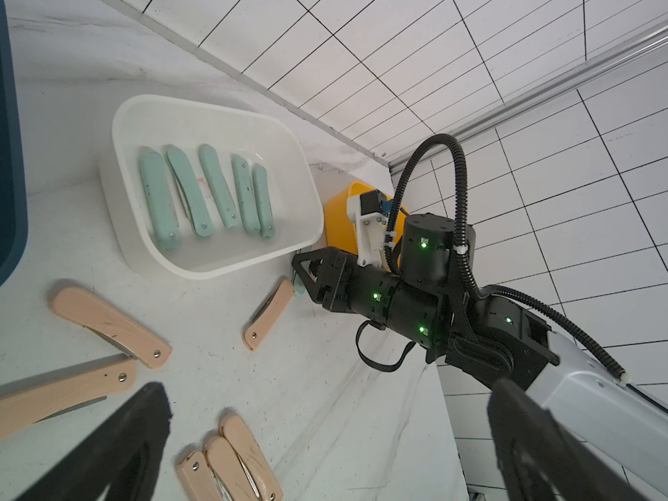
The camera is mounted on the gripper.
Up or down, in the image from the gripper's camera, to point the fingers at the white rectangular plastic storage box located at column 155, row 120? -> up
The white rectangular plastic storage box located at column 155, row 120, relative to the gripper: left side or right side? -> left
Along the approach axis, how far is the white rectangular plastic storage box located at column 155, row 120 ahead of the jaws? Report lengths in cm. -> 27 cm
